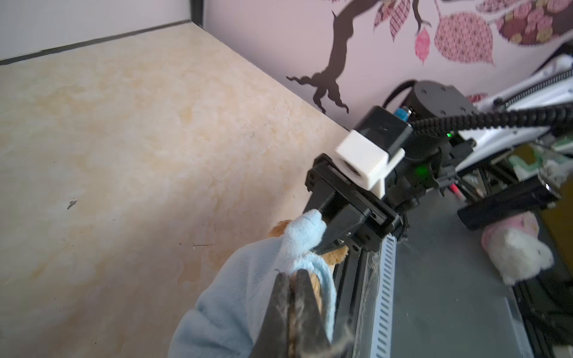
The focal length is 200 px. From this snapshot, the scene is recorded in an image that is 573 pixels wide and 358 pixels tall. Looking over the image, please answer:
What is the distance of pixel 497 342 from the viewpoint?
431 millimetres

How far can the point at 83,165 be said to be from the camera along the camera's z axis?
32.4cm

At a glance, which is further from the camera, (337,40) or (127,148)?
(337,40)

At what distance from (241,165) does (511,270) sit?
734mm

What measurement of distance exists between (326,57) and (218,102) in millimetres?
368

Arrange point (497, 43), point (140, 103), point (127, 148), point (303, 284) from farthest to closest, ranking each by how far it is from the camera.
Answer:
point (497, 43) → point (140, 103) → point (127, 148) → point (303, 284)

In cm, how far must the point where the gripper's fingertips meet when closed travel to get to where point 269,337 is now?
3.6

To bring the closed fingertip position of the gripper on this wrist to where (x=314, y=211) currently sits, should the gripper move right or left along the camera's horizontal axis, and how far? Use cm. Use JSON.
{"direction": "right", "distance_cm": 2.3}

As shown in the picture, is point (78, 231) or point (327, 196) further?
point (78, 231)

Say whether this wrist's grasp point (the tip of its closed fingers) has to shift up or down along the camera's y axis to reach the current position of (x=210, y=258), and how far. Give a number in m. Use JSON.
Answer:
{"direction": "down", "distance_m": 0.080}

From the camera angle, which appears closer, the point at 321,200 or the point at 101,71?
the point at 321,200

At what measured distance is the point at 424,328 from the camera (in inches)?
15.23

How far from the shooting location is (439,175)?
0.26 m

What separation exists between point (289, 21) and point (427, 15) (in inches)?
14.73

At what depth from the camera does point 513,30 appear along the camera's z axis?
44.6 centimetres

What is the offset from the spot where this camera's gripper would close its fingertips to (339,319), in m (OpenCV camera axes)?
(0.086, 0.187, 0.248)

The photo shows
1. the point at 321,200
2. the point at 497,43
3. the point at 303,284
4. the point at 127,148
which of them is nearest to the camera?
the point at 303,284

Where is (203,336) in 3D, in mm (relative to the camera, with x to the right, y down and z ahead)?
(-52, 95, 122)

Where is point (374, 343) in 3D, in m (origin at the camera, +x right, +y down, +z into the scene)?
(0.144, 0.274, 0.339)

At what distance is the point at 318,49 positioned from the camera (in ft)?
2.09

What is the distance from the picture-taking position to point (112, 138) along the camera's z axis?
0.36m

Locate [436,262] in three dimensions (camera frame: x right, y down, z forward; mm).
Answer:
(361, 213, 492)

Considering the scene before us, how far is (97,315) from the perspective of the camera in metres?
0.24

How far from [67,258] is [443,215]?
2.743 feet

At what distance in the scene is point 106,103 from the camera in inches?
15.69

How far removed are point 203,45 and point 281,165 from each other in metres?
0.47

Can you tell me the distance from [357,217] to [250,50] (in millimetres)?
740
